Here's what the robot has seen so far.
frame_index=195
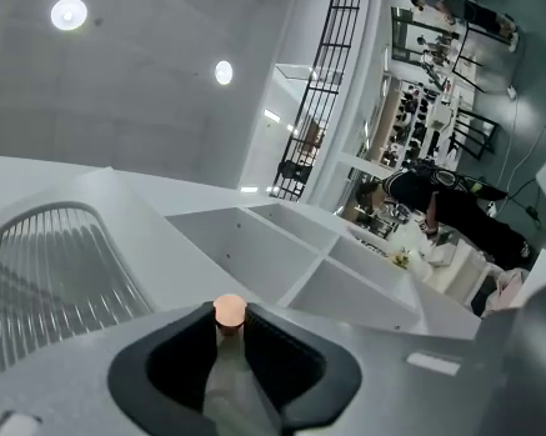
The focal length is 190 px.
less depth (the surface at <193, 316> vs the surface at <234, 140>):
surface at <193, 316>
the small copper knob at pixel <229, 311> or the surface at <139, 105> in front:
small copper knob at pixel <229, 311>
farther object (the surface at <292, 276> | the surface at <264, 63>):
surface at <264, 63>
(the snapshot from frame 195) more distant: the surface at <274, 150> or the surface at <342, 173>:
surface at <274, 150>
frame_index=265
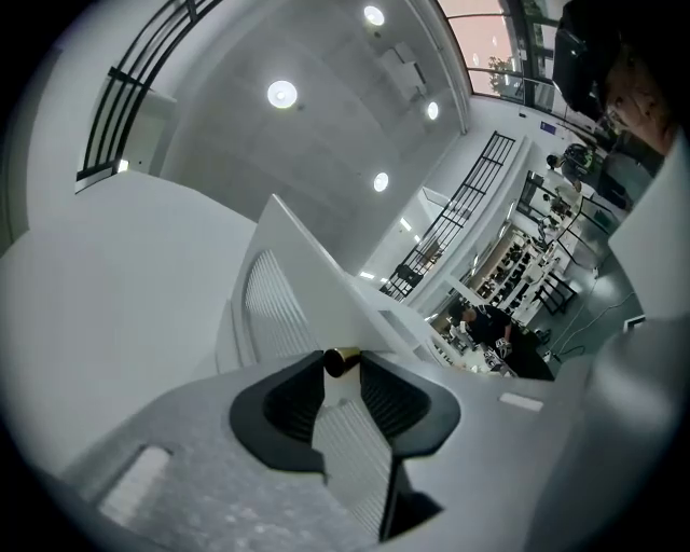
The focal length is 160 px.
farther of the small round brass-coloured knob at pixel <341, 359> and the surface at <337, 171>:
surface at <337, 171>
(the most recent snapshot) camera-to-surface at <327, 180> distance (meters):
4.49
